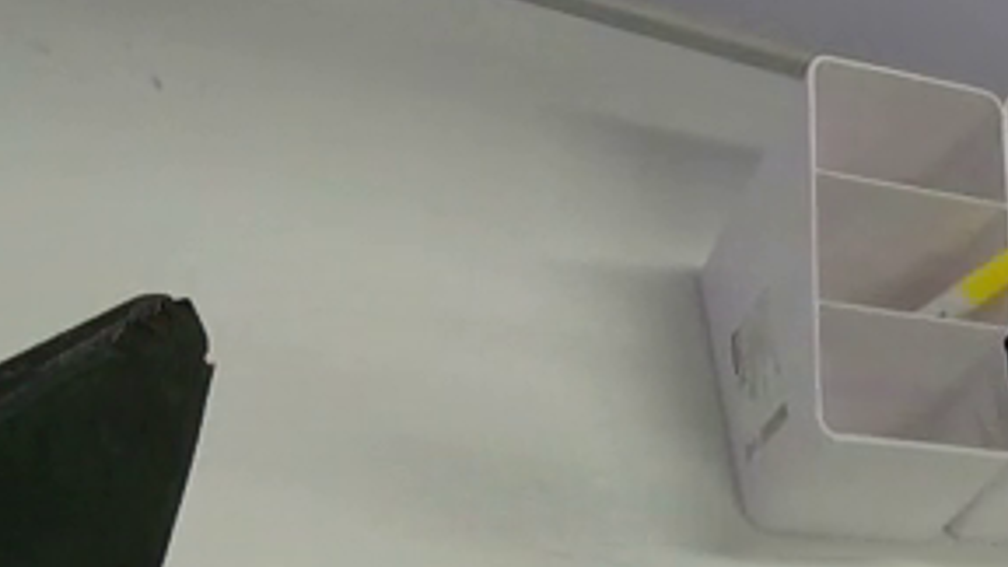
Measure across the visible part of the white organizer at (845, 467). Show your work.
Real size ≈ 19.3 cm
Edge pixels: (895, 536), (982, 93)
Size in pixels = √((982 − 895)² + (536 − 93)²) = 451 px
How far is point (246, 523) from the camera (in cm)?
48.0
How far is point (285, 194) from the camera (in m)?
0.59
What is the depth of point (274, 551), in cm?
47.6
